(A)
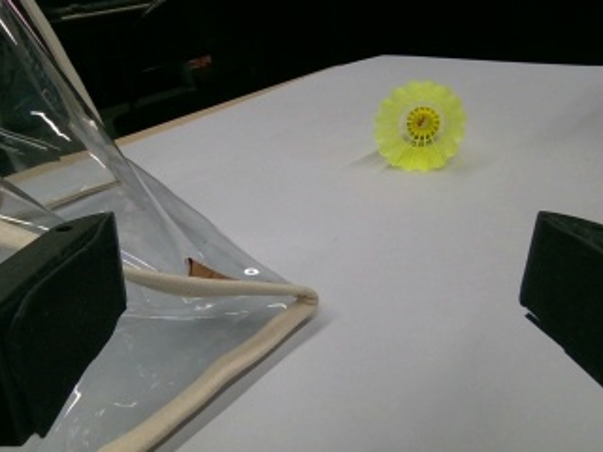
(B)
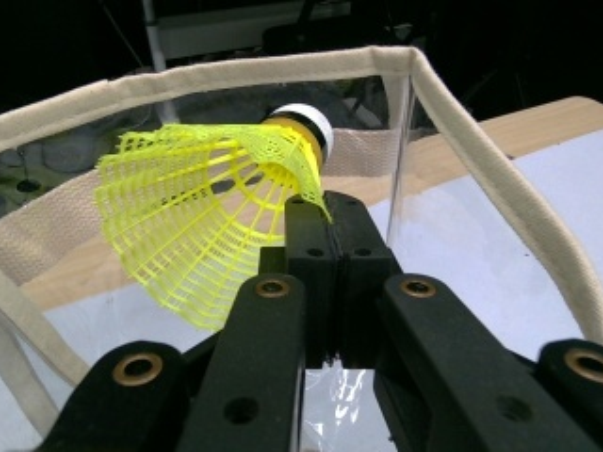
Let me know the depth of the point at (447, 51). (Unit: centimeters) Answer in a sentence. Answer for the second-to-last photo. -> That's 118.3 centimetres.
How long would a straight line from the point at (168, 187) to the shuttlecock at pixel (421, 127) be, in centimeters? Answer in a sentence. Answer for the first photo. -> It's about 20.1 centimetres.
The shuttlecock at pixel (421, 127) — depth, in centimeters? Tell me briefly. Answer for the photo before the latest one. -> Estimated at 30.4 centimetres.
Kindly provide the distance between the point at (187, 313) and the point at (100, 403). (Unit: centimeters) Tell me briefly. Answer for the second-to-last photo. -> Approximately 5.4 centimetres.
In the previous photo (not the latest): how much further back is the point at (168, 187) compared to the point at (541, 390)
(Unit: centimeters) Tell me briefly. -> Roughly 17.5 centimetres farther from the camera.
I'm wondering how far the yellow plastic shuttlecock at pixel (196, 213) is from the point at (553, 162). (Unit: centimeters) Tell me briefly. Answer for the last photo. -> Approximately 43.4 centimetres.
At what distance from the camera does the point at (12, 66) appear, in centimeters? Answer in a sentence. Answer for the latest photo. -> I'd estimate 138.3 centimetres.
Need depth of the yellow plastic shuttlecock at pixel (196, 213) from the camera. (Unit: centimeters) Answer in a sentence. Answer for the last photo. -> It's about 16.2 centimetres away.
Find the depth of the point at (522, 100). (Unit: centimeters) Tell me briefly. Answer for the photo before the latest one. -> Somewhere near 42.7 centimetres.
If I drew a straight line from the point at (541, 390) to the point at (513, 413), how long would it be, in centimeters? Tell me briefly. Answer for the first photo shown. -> Estimated: 1.6 centimetres.
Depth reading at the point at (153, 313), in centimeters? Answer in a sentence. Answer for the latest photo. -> I'd say 30.5 centimetres.
